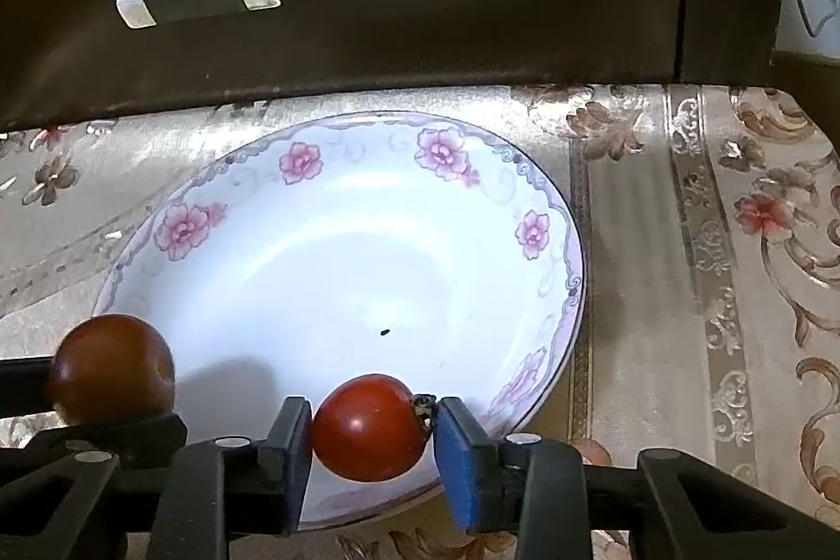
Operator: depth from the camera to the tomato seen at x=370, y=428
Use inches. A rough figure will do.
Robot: roughly 5 in
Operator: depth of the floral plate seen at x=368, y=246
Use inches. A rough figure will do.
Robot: roughly 10 in
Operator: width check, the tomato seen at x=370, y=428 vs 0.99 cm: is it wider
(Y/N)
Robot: Y
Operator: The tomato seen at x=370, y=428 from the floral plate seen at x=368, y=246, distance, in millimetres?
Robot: roughly 130 mm
